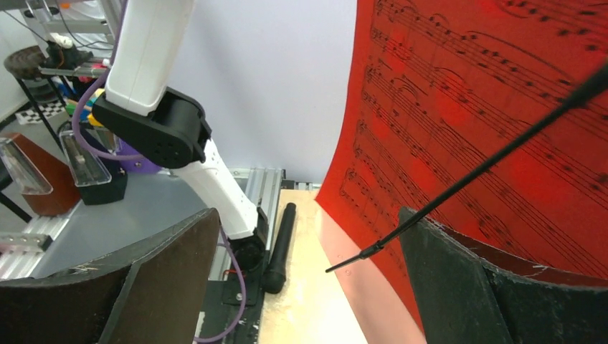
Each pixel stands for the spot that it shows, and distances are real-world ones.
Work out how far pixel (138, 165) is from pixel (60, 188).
17.9 centimetres
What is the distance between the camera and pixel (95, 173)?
75.6 centimetres
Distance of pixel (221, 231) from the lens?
59.3 centimetres
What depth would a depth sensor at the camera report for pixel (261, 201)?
82.2 centimetres
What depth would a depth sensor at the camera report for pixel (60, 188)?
75.5 centimetres
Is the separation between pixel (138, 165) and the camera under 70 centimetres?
No
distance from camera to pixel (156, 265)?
8.8 centimetres
